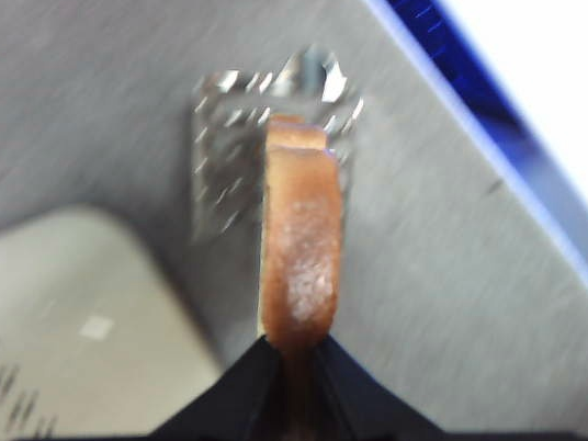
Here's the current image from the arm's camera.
### Which one is more distant from the lens: point (260, 370) or point (274, 74)? Tell me briefly.
Looking at point (260, 370) and point (274, 74), the one further back is point (274, 74).

### At what distance from the camera does point (237, 114) appear? Tell me briefly.
Measured from the camera, point (237, 114) is 290 millimetres away.

### How far away does point (509, 415) sit from the point where this was shot? Tell me briefly.
The distance between the lens and point (509, 415) is 307 millimetres.

### Estimate how far point (274, 74) lies from point (377, 144) in the physical scene. Tell me briefly.
Straight-line distance, point (377, 144) to point (274, 74): 69 millimetres.

